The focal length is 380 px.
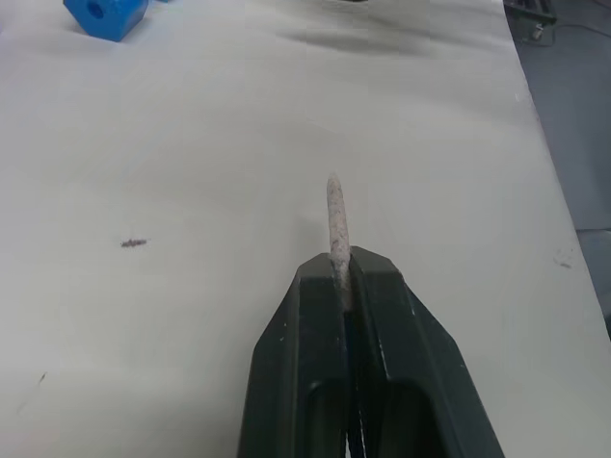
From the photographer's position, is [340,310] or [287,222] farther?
[287,222]

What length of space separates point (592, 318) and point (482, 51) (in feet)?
0.60

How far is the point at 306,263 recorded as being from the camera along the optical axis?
8.7 centimetres

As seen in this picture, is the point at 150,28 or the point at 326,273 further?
the point at 150,28

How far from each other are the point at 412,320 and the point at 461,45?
23.9 centimetres

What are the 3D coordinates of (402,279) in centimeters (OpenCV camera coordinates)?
(1.9, 1.0, 7.3)

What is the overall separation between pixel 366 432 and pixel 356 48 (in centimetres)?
21.3

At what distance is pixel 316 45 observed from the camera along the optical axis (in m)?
0.22

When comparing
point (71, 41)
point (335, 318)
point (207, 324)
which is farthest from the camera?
point (71, 41)

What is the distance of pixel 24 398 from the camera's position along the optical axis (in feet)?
0.32

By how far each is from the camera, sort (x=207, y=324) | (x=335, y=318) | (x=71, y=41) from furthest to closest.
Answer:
(x=71, y=41) > (x=207, y=324) > (x=335, y=318)

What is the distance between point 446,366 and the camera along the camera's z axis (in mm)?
60

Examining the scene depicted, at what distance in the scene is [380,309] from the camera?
6.6 centimetres

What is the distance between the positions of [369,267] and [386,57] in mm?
184

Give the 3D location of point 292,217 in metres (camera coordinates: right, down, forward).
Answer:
(-0.005, -0.004, 0.141)

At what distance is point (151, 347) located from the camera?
10.8 cm

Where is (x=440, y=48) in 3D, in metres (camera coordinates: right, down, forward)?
(0.086, -0.114, 0.237)

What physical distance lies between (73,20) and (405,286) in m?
0.24

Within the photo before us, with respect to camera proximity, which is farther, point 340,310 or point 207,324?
point 207,324

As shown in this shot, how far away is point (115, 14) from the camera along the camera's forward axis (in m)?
0.19

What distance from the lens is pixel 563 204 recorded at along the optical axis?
0.562 feet

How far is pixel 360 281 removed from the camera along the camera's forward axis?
0.240 ft

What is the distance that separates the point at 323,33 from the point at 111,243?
0.18 metres
